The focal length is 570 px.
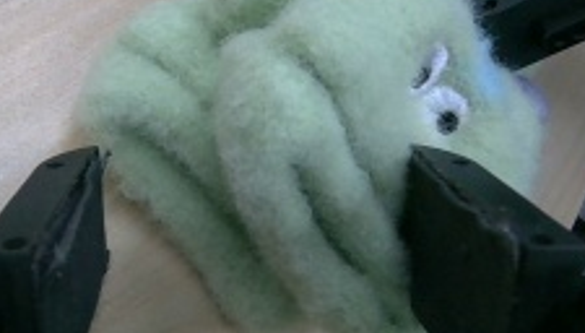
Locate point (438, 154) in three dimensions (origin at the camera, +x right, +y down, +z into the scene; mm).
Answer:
(22, -2, 93)

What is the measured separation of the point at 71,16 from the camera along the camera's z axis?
11.8 cm

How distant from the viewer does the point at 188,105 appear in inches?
4.28

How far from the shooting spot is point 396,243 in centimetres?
9.6

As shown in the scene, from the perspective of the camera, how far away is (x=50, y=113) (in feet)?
0.35

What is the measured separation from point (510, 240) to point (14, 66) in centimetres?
9.4

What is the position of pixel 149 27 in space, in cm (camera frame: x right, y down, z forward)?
(-3.0, -2.9, 11.4)

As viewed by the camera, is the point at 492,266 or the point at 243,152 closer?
the point at 492,266

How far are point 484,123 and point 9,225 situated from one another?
0.09 m

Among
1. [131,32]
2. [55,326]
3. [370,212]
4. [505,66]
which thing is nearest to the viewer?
[55,326]

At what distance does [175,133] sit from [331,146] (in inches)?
1.20

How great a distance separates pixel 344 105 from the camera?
98 mm

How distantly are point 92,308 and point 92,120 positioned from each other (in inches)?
1.48

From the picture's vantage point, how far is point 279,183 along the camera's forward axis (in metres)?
0.10

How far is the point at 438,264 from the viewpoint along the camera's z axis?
8.8cm

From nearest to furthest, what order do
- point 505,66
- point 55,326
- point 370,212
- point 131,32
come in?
point 55,326, point 370,212, point 131,32, point 505,66

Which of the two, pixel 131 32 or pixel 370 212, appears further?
pixel 131 32

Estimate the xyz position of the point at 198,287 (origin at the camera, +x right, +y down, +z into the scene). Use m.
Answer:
(-0.019, 0.024, 0.114)

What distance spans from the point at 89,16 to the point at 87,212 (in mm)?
60

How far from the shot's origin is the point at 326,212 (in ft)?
0.34

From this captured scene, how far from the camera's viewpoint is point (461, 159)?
0.305ft

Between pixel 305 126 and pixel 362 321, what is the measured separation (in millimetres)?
34
